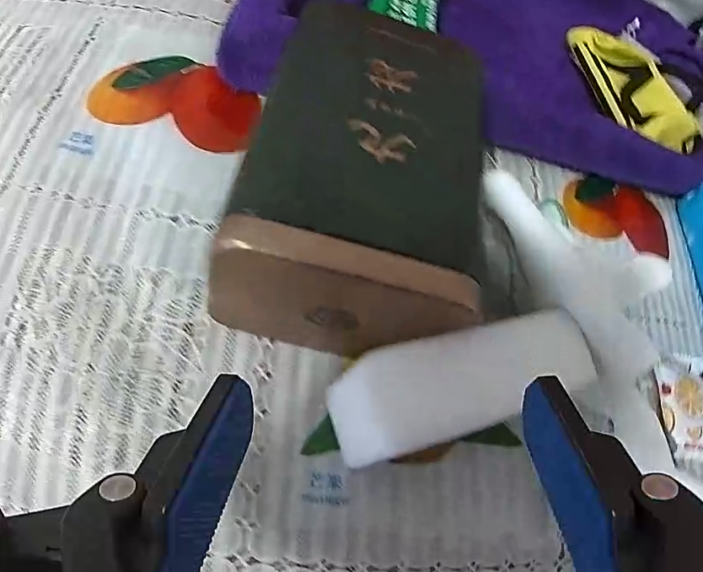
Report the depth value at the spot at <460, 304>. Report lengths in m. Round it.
0.14 metres.
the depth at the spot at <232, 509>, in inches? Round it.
6 inches.
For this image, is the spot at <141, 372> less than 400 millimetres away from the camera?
Yep.
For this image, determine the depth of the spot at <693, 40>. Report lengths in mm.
334 millimetres.
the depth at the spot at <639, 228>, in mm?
271 millimetres.
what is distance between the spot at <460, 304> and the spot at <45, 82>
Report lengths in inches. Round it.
8 inches.
